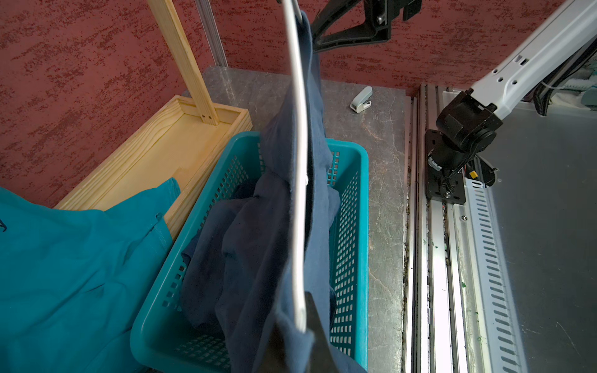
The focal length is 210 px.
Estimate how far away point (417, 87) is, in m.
0.677
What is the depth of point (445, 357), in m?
0.293
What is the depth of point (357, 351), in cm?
21.6
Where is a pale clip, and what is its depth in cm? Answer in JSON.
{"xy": [361, 100], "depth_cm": 58.4}
